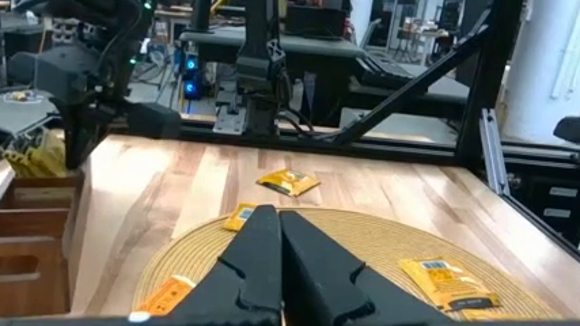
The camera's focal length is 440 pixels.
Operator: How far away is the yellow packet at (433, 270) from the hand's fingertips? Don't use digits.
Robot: Three hundred ninety-eight millimetres
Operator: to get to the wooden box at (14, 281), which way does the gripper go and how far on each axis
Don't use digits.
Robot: One hundred seventy-nine millimetres left / one hundred forty-five millimetres down / one hundred seventy-three millimetres forward
